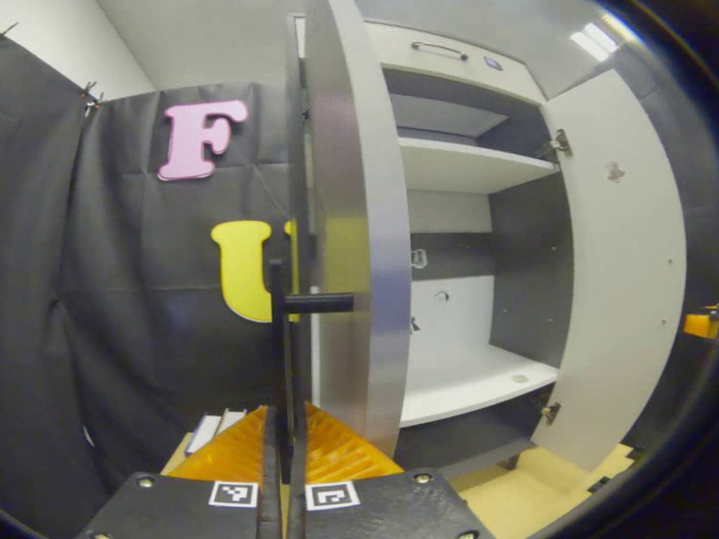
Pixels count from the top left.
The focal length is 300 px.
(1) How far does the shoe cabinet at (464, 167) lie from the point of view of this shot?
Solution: 0.487 m
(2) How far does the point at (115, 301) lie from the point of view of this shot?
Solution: 0.638 m
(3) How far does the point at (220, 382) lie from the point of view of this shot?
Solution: 0.787 m
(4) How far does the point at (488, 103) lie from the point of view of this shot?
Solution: 0.516 m
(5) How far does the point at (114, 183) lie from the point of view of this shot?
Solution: 0.638 m
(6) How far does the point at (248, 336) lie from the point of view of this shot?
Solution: 0.813 m
